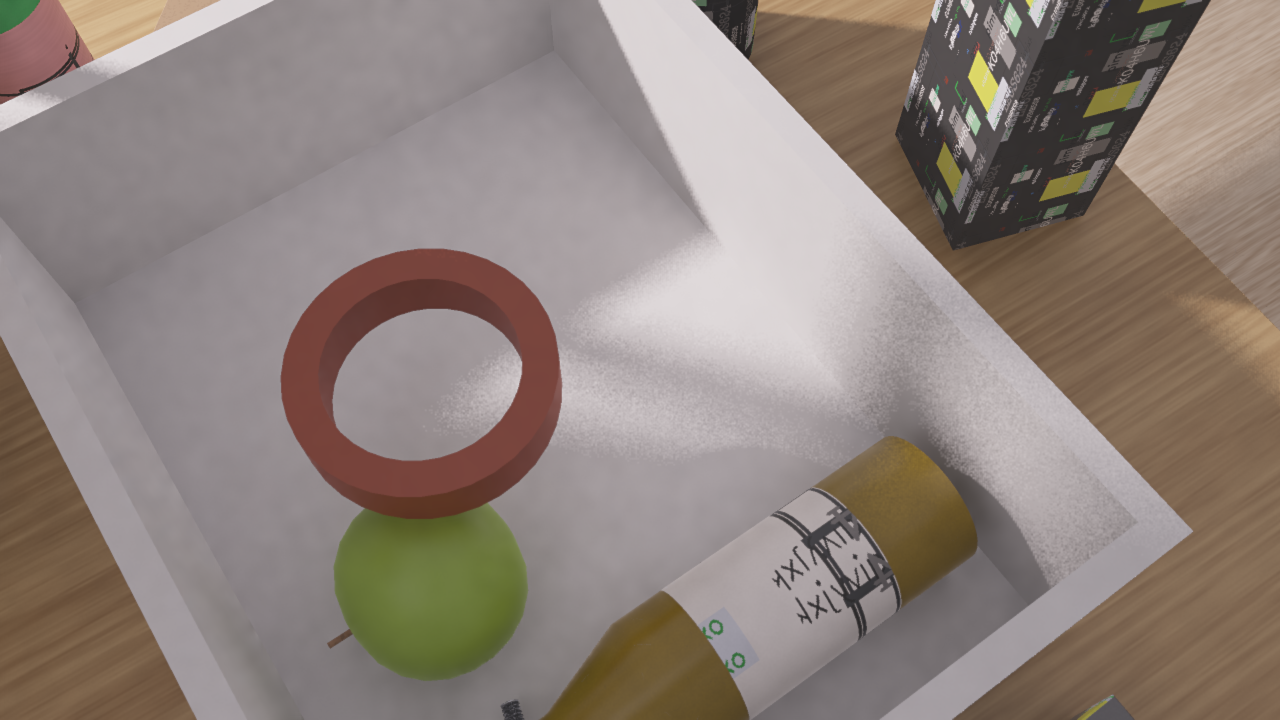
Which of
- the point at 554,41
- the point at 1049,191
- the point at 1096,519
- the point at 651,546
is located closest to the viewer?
the point at 1096,519

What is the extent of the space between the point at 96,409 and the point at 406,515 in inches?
4.90

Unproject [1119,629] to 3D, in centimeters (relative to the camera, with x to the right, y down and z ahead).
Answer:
(20.3, 11.4, 50.4)

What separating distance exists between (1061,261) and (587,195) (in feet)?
0.777

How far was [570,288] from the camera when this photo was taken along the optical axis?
57.6cm

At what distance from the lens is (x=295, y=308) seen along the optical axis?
0.571m

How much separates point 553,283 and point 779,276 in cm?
11.0

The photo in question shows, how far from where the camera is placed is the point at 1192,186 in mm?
1406

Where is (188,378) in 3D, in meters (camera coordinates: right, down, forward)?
(-0.210, 0.009, 0.555)

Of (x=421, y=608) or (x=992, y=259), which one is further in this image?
(x=992, y=259)

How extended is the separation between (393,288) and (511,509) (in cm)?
11.9

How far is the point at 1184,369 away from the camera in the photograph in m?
0.559

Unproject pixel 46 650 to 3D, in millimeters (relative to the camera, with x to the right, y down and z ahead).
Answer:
(-249, 122, 501)

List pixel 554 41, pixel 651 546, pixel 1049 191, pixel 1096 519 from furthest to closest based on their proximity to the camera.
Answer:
pixel 554 41
pixel 1049 191
pixel 651 546
pixel 1096 519

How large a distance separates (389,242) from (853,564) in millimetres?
280

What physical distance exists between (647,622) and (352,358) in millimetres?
203

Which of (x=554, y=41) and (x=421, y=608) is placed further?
(x=554, y=41)

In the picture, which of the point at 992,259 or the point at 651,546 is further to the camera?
the point at 992,259

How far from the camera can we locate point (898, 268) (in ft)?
1.468

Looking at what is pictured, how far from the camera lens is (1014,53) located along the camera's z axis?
0.478 m

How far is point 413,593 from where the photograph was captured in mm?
433

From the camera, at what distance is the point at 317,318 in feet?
1.491

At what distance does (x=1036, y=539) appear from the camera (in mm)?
468
